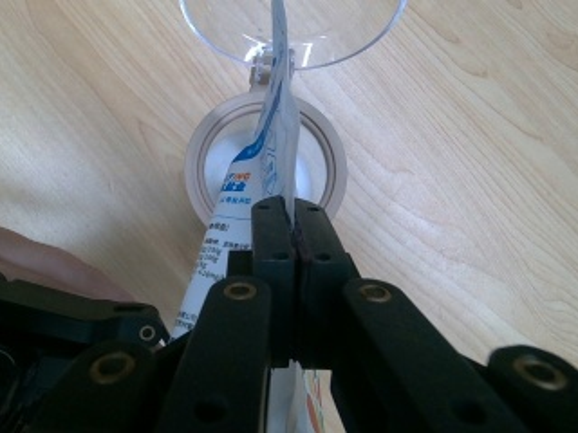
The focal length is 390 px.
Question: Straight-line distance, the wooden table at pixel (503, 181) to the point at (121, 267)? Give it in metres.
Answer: 0.287 metres

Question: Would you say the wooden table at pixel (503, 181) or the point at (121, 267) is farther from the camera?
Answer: the wooden table at pixel (503, 181)

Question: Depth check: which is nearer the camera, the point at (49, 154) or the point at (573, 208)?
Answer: the point at (49, 154)

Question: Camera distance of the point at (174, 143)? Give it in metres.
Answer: 0.272 metres

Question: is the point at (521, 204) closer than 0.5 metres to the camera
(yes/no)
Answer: yes

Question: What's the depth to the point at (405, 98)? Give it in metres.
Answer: 0.300 metres

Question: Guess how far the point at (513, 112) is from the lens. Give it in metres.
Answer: 0.313 metres

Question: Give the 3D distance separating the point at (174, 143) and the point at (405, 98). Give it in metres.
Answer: 0.173 metres

